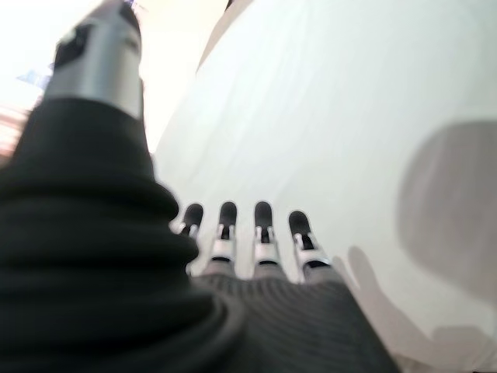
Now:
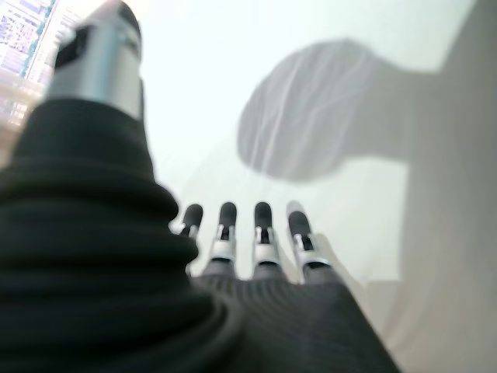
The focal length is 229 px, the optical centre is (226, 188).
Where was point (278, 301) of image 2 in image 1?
on the gripper
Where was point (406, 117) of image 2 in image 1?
out of view
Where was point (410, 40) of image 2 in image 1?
out of view
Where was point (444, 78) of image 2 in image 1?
out of view
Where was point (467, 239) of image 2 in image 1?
out of view
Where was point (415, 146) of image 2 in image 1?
out of view
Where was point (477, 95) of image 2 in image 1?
out of view
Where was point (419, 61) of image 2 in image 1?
out of view
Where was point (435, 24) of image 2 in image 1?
out of view
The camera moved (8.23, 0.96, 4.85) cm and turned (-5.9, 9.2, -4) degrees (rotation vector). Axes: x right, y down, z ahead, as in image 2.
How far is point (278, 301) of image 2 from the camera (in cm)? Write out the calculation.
Match in image 1: it moves with the camera, so can't triangulate
Estimated depth ≈ 6.8 cm
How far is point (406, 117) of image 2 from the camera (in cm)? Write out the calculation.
Match in image 1: out of view, so can't triangulate
Estimated depth ≈ 16.3 cm
